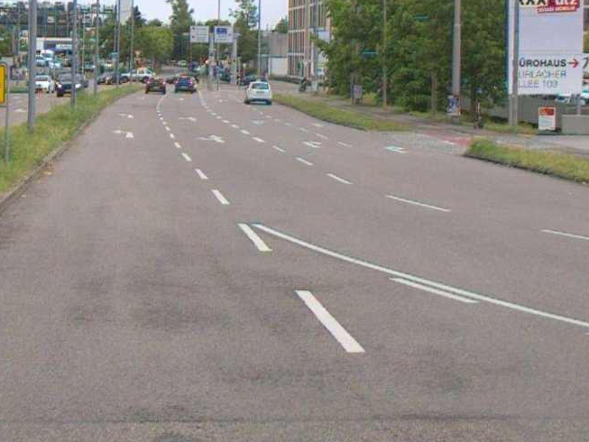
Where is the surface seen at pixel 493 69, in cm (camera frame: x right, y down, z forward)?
(934, -682, 6888)

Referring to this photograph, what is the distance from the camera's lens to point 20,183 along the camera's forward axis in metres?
21.3

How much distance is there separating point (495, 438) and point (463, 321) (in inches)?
146

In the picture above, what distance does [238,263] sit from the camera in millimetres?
13851

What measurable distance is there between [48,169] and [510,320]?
55.2 ft

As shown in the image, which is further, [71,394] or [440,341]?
[440,341]

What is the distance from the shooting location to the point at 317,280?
501 inches

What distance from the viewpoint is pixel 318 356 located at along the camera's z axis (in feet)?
29.2

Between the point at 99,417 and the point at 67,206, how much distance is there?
12590 mm

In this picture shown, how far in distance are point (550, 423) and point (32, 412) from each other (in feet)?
8.37

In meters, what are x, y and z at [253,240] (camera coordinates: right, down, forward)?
(-0.45, 0.21, 16.05)

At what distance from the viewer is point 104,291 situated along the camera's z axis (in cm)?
1147

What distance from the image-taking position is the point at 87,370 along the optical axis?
8.19 m

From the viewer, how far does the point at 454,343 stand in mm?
9527

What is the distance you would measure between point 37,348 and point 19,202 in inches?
436

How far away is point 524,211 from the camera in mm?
22805

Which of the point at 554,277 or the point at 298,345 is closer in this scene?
the point at 298,345

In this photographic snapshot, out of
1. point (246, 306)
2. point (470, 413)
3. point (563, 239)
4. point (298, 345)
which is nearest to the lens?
point (470, 413)

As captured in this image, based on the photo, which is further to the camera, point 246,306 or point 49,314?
point 246,306

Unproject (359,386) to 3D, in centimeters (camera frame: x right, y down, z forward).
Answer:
(35, 86, 811)

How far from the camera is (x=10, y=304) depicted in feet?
35.1

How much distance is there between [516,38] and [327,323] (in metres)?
48.7

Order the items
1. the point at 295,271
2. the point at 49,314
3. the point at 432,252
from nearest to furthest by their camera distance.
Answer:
the point at 49,314 < the point at 295,271 < the point at 432,252
